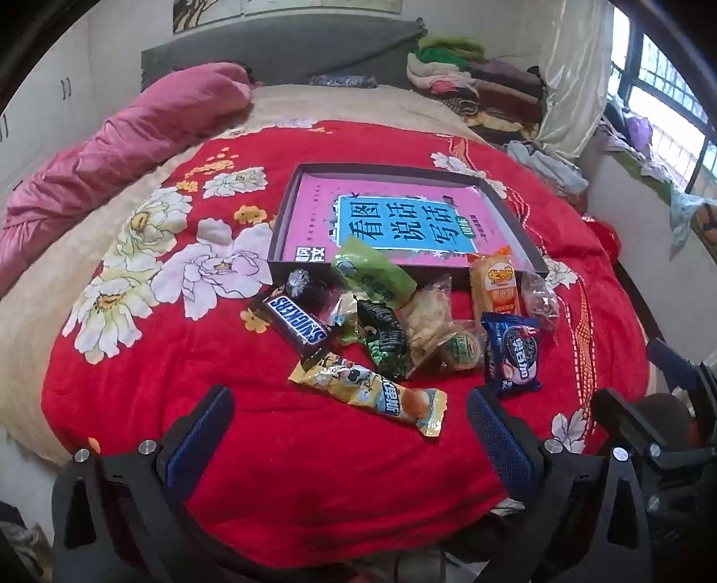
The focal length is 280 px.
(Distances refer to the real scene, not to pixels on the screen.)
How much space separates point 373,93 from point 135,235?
56.46 inches

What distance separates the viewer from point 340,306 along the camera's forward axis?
0.767 feet

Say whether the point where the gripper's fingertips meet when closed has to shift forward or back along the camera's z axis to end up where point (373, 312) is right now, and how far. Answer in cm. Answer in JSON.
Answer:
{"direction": "forward", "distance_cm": 8.0}

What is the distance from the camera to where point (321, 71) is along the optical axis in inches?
55.16

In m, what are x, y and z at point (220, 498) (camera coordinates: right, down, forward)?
(-0.096, 0.138, 0.148)

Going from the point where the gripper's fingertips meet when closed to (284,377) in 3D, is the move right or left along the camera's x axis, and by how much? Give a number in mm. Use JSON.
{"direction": "left", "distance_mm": 53}

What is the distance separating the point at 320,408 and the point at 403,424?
63 mm

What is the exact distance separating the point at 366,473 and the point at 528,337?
6.74 inches

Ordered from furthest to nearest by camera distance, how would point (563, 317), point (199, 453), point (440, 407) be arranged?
point (563, 317) > point (440, 407) > point (199, 453)

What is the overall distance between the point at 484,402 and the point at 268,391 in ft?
0.520

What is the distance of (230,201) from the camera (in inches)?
12.70

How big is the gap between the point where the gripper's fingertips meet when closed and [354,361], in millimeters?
90

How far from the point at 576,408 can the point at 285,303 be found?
0.297 meters

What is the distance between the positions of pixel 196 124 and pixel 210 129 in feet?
0.270

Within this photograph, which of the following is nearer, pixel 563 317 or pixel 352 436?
pixel 352 436

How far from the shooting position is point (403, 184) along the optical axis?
40.1cm

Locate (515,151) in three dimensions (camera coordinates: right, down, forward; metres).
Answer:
(0.948, -0.908, 1.226)

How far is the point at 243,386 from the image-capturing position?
0.198m

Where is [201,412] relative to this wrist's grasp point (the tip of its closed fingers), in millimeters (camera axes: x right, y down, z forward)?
(-54, 2, -48)

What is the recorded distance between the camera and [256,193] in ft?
1.124

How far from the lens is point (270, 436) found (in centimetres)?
18.1

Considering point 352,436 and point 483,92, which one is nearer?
point 352,436

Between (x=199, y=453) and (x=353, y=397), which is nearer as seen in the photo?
(x=199, y=453)

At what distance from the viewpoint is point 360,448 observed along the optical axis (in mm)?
181

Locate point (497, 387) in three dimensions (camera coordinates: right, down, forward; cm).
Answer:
(11.7, 6.5, 19.6)

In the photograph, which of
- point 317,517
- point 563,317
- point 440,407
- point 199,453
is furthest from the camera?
point 563,317

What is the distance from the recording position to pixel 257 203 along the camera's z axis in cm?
32.7
